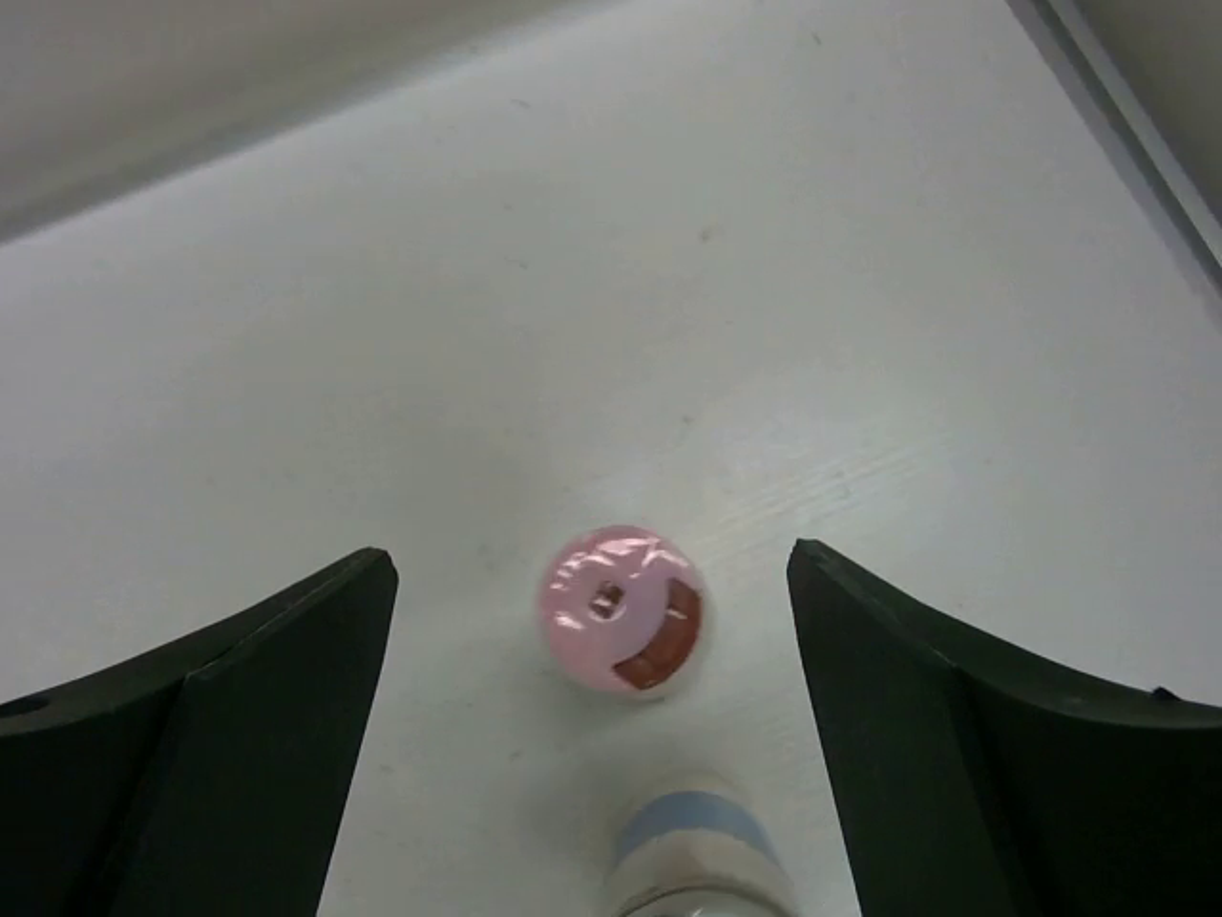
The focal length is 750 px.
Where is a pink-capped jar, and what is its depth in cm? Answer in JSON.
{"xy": [625, 606], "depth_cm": 21.2}
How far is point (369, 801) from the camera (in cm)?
30.6
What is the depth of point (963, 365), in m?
0.332
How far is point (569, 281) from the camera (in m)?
0.356
